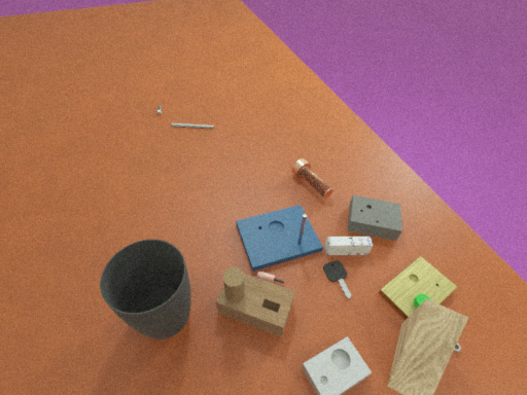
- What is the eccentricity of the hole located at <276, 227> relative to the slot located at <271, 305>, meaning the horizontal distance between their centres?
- approximately 12.8 cm
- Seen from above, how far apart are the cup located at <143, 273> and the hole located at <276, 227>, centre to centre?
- approximately 18.9 cm
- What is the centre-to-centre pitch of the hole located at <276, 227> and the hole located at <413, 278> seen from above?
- approximately 19.8 cm
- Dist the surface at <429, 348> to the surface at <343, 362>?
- approximately 9.2 cm
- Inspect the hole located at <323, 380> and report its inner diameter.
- approximately 0.8 cm
